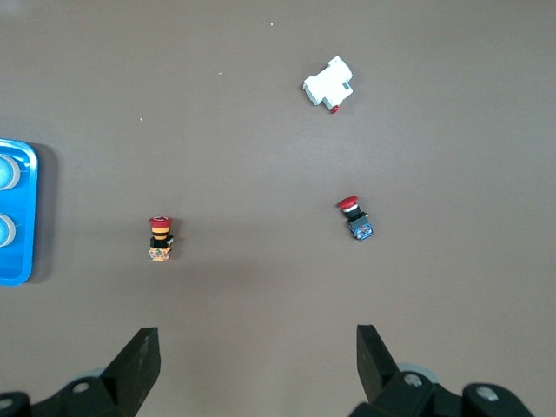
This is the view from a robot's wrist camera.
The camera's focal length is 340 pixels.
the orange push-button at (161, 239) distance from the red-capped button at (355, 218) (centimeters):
35.7
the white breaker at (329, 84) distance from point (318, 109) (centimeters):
5.2
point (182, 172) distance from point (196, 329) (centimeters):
30.7
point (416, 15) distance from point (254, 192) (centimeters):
43.7
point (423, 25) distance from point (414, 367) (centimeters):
65.6
